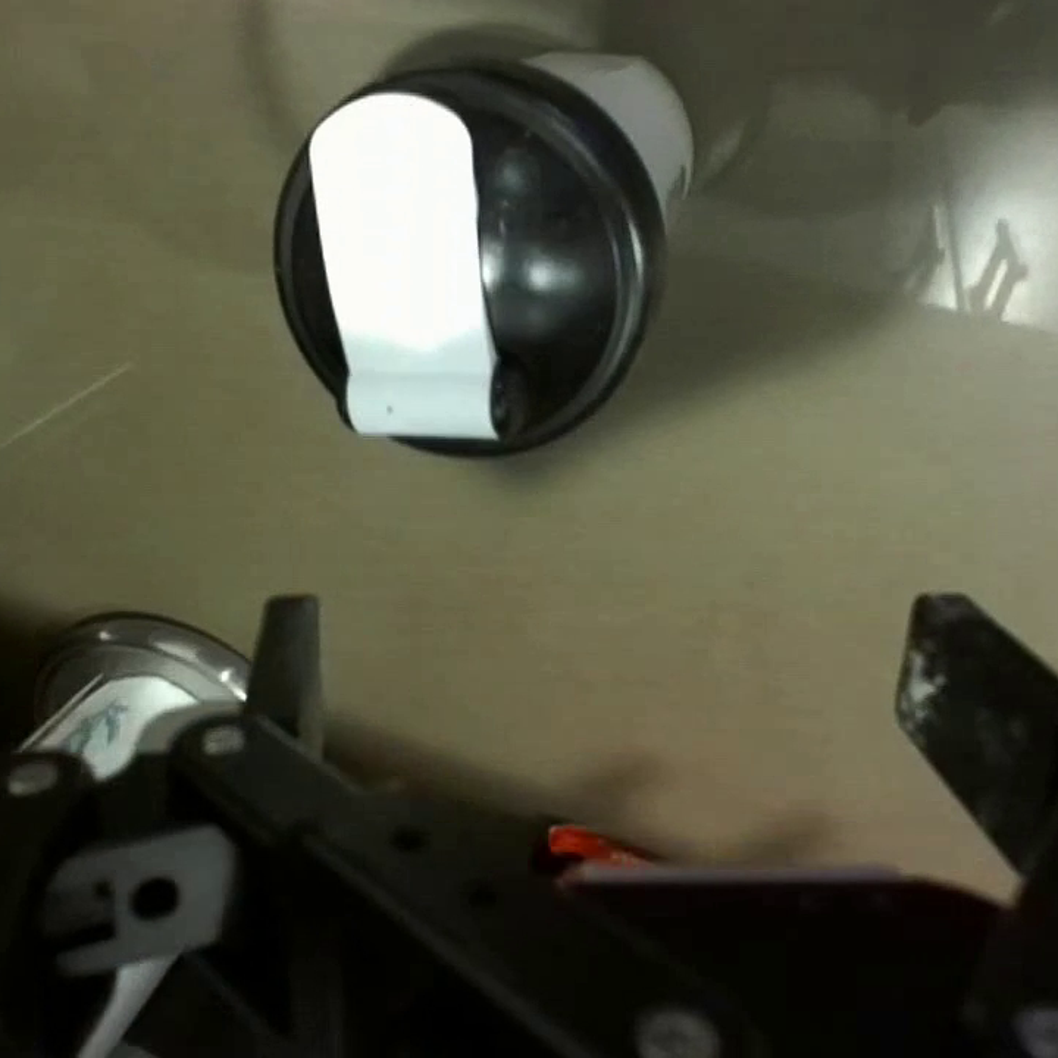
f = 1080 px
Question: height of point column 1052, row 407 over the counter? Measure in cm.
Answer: Its height is 0 cm.

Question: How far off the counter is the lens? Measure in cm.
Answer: The camera is at 37 cm.

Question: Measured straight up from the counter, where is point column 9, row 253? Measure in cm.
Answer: It's 0 cm up.

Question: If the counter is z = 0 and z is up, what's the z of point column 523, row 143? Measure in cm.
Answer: It's 13 cm up.

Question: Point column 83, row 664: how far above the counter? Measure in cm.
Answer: It's 2 cm up.

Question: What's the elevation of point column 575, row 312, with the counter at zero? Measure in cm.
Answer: It's 13 cm up.

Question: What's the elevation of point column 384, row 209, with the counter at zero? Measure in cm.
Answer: It's 14 cm up.

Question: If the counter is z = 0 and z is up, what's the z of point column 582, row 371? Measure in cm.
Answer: Its height is 13 cm.

